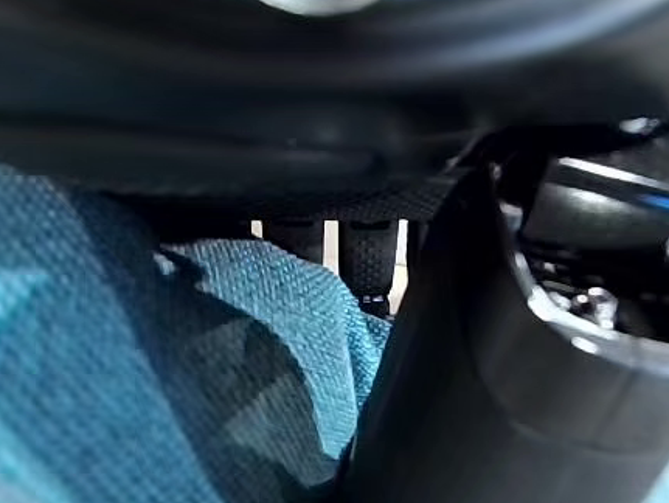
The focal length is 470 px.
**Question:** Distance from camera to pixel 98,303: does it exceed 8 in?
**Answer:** Nope

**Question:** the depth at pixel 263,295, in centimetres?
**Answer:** ~9.4 cm

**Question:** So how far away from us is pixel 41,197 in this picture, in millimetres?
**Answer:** ~96 mm

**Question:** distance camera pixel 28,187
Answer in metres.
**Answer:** ~0.096 m

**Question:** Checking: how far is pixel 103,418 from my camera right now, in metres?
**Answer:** ~0.084 m

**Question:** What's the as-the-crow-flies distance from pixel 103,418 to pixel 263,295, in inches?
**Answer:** ~1.4 in

